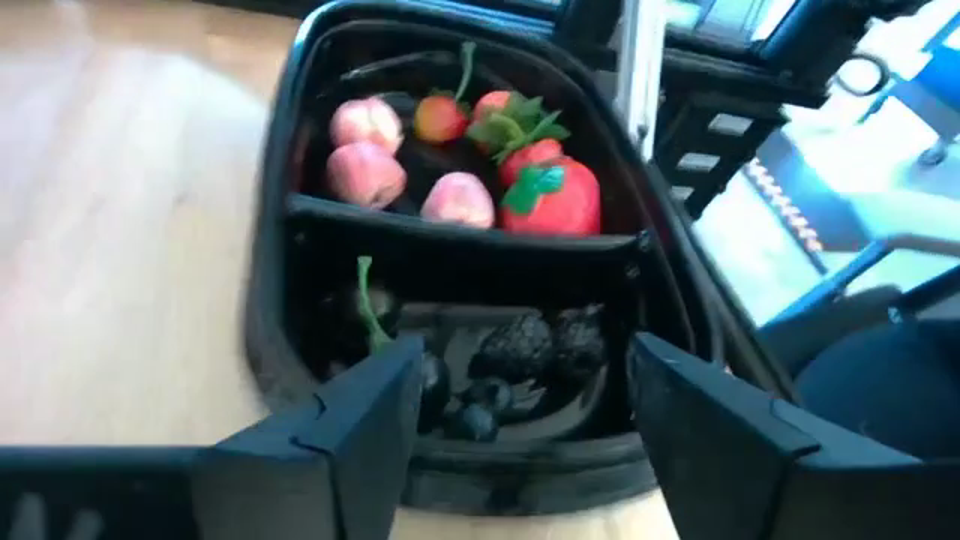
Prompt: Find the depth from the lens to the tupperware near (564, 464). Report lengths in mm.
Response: 119

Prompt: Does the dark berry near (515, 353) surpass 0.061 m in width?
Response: No

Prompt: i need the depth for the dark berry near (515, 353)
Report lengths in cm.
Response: 17.9

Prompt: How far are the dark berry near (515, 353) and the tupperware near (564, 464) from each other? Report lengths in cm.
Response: 6.3

